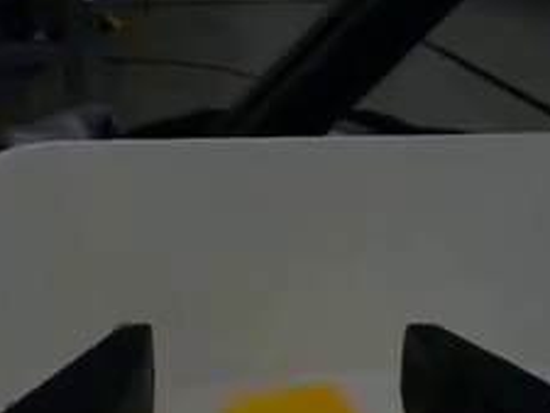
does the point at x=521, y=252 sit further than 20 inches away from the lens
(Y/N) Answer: N
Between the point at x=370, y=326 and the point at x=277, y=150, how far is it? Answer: 2.4 inches
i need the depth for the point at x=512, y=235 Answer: 9.4 inches
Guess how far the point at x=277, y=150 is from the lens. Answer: 8.9 inches
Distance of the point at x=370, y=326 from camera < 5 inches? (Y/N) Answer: N
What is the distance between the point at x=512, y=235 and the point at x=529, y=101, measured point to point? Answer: 113.1 inches
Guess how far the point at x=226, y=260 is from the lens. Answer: 9.0 inches
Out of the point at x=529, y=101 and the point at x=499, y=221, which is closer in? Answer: the point at x=499, y=221
